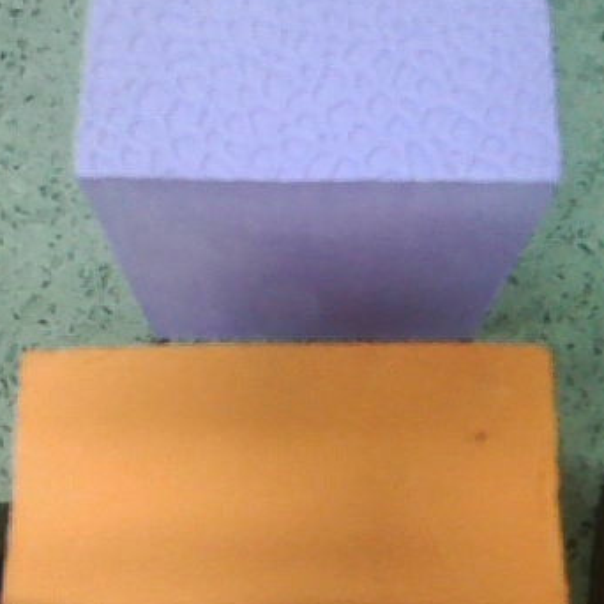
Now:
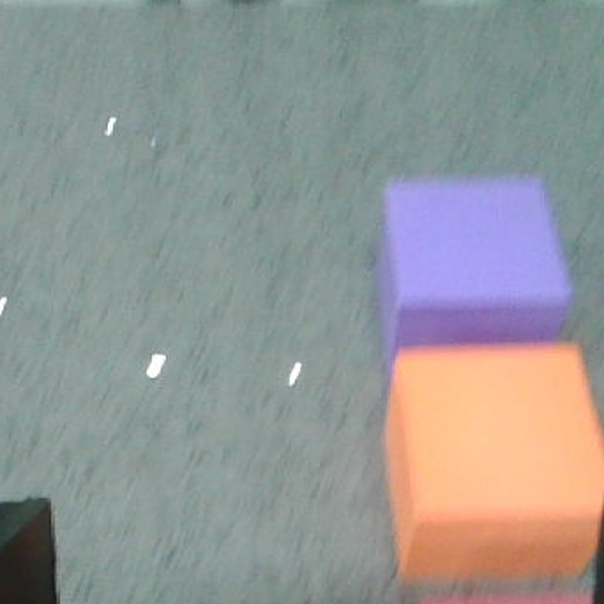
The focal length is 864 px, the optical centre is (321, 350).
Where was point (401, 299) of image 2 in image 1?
[78, 173]
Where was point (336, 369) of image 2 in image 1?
[51, 285]
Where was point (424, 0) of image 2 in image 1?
out of view
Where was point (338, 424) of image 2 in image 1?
hidden
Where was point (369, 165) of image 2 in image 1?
out of view
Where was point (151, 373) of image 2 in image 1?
out of view
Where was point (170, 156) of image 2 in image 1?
out of view
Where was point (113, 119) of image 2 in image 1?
out of view
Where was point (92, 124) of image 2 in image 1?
out of view
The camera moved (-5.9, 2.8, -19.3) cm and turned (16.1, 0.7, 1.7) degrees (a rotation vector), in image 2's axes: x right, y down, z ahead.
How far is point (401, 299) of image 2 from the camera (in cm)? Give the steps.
In image 1: (78, 173)
Lens distortion: small
Corrected for the turn = (78, 173) rotated by (-16.1, -0.7, -1.7) degrees = (69, 425)
Shift in x = 69 - 401 = -332 px
Pixels from centre = 69 - 321 = -252 px
Depth = (focal length · move right - pixels from centre · move ahead) / shift = (864 · (-5.9) - (-252) · (-19.3)) / (-332) = (-5097.6 - 4863.6) / (-332) = -9961.2 / (-332) = 30.0 cm
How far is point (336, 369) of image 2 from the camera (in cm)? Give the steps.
In image 1: (51, 285)
Lens distortion: small
Corrected for the turn = (51, 285) rotated by (-16.1, -0.7, -1.7) degrees = (36, 539)
Shift in x = 36 - 336 = -300 px
Pixels from centre = 36 - 321 = -285 px
Depth = (focal length · move right - pixels from centre · move ahead) / shift = (864 · (-5.9) - (-285) · (-19.3)) / (-300) = (-5097.6 - 5500.5) / (-300) = -10598.1 / (-300) = 35.3 cm
